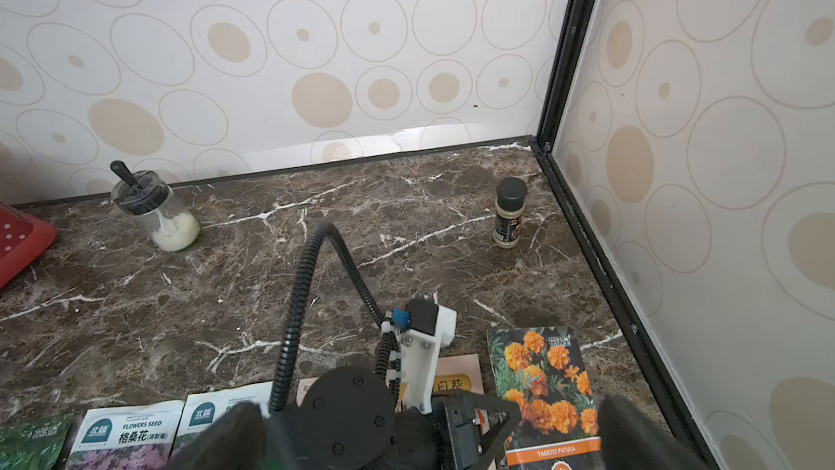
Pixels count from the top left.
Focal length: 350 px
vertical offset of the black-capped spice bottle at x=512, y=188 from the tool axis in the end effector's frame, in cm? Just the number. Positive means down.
8.7
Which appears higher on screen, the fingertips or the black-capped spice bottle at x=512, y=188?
the black-capped spice bottle at x=512, y=188
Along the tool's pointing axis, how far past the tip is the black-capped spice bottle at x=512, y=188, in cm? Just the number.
37.2
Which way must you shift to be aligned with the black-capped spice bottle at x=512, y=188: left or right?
right
